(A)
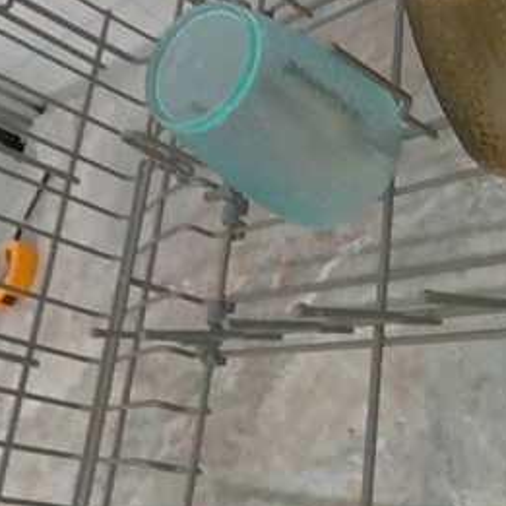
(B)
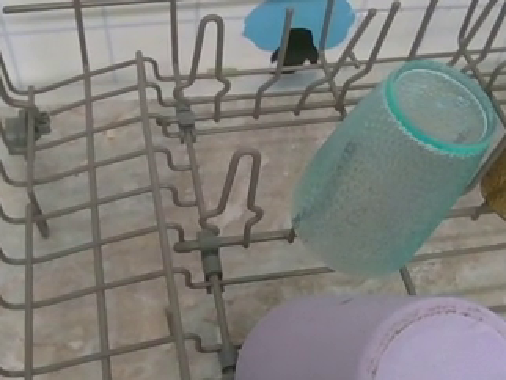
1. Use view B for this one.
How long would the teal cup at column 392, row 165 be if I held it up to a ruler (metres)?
0.115m.
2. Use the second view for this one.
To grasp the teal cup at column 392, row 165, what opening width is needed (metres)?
0.066m.
